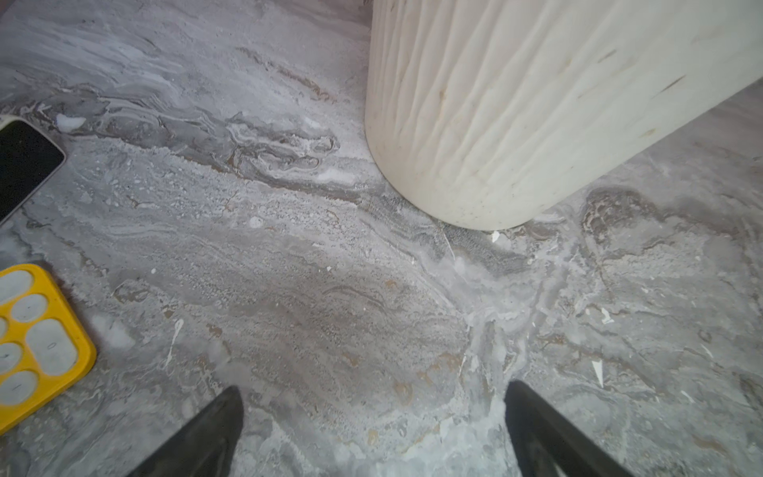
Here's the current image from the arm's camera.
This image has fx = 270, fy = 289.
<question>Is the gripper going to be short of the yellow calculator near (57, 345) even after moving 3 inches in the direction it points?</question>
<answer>No.</answer>
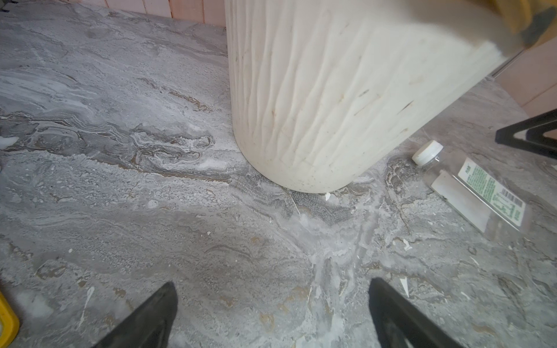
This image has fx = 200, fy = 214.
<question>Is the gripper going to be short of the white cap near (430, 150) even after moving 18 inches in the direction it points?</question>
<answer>No.</answer>
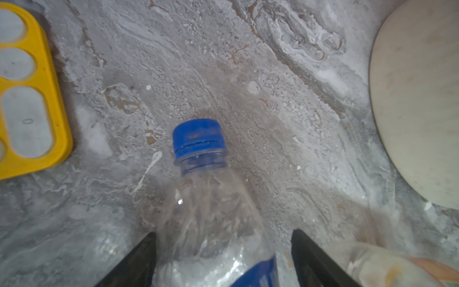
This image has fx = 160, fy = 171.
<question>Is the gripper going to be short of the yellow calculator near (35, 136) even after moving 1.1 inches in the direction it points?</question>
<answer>No.</answer>
